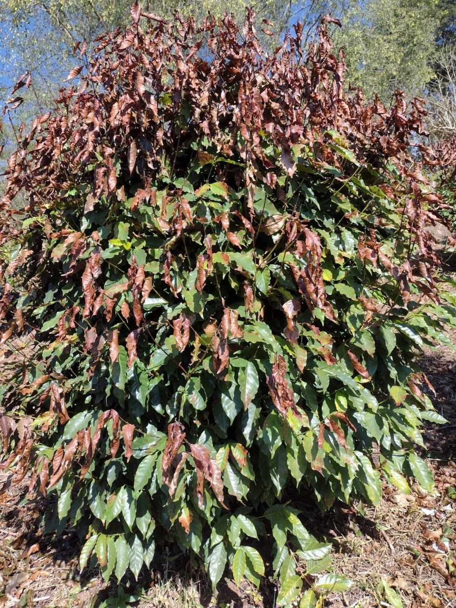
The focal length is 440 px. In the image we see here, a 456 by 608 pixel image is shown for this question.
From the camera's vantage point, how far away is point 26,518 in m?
2.98

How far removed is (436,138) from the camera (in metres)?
12.8

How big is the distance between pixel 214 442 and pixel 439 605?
1.45m

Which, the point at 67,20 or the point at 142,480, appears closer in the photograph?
the point at 142,480

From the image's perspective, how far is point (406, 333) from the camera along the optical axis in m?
2.05

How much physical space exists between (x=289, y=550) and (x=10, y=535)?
1842 mm

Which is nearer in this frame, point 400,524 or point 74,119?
point 74,119

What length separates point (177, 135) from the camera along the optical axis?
209 centimetres

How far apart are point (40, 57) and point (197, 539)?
1431cm

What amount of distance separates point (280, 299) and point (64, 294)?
104cm

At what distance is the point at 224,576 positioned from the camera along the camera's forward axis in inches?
93.0

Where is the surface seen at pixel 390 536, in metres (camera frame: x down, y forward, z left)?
(1.42, 2.65, -0.99)

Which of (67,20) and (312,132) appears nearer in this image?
(312,132)

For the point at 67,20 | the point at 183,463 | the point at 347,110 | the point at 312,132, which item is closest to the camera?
the point at 183,463

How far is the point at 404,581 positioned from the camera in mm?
2361

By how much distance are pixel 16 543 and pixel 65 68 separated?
13.5 m

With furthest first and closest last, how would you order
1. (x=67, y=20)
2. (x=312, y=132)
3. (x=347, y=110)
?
(x=67, y=20), (x=347, y=110), (x=312, y=132)

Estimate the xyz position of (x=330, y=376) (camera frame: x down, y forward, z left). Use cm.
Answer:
(35, 209, -49)

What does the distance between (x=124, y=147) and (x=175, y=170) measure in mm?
255

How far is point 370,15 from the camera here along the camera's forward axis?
52.4 feet

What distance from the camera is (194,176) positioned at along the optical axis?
2039 millimetres

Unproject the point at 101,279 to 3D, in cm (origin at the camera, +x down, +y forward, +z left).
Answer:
(-12, 204, 59)

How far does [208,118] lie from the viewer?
6.58ft
